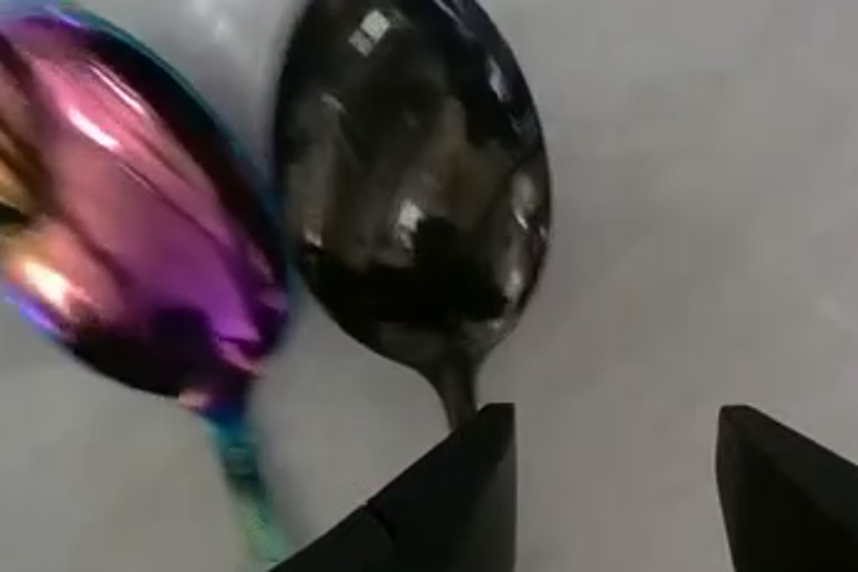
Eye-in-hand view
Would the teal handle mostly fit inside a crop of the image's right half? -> no
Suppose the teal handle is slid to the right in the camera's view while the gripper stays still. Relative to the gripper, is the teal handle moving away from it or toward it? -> toward it
